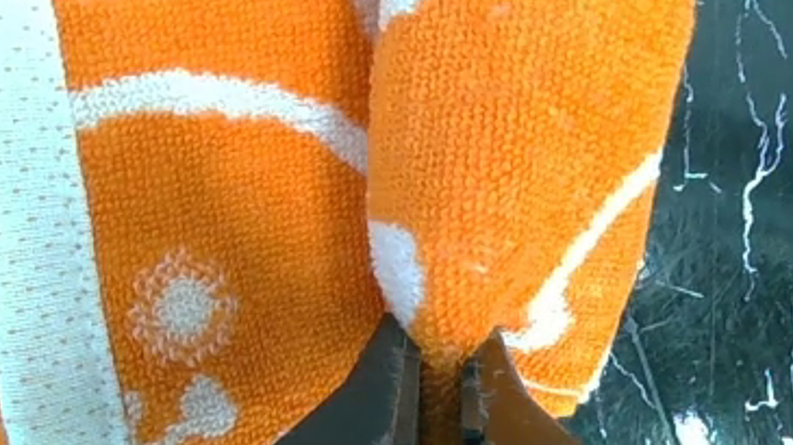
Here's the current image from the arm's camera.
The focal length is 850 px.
Does the TCP fall short of the towel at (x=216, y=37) after 5cm along its heading? (Y/N)
N
In order to align with the towel, should the arm translate left or right?
left
